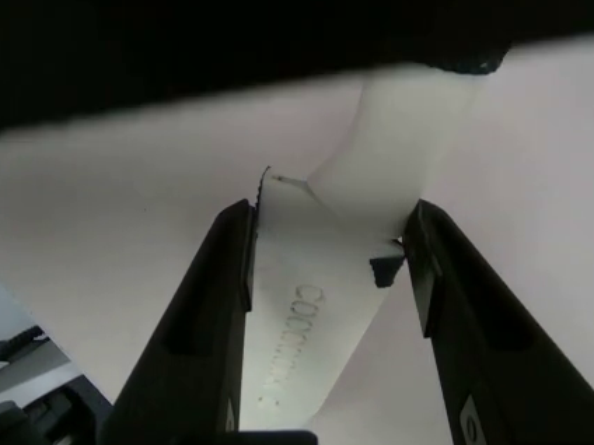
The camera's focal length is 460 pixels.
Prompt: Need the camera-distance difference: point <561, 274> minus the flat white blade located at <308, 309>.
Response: By about 12.9 centimeters.

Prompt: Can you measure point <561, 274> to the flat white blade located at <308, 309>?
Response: Estimated: 20.1 centimeters.

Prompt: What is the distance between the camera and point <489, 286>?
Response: It's 9.6 centimeters away.

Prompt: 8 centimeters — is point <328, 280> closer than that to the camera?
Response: no

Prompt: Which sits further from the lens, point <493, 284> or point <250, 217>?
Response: Point <250, 217> is the more distant one.

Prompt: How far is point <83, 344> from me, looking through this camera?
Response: Maybe 25.9 centimeters.

